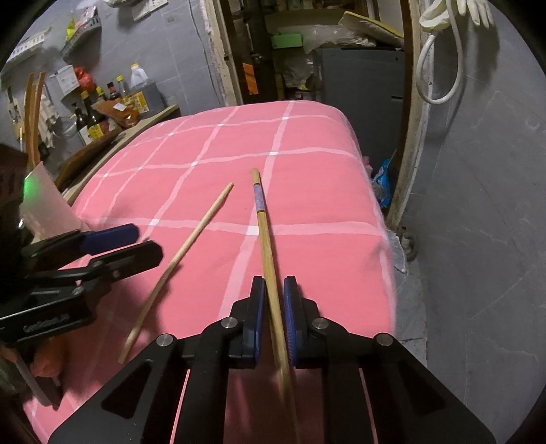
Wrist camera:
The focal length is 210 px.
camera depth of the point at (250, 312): 0.088m
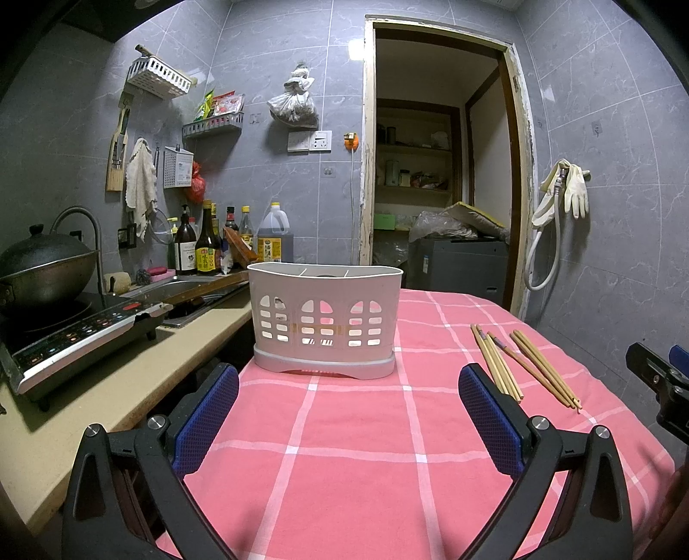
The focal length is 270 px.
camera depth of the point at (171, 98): 0.659m
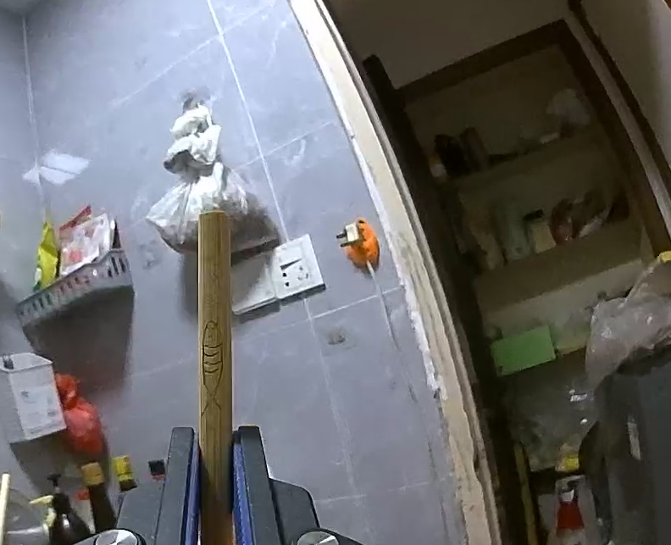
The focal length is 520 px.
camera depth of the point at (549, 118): 1.945m
